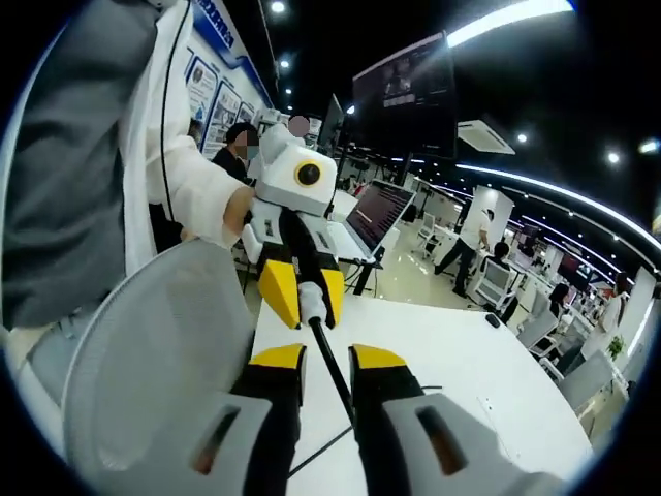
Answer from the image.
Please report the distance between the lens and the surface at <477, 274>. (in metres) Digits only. 2.93
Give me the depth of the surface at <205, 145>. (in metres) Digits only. 2.16
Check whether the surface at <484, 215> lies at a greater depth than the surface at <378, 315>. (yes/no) yes
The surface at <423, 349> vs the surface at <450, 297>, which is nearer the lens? surface at <423, 349>
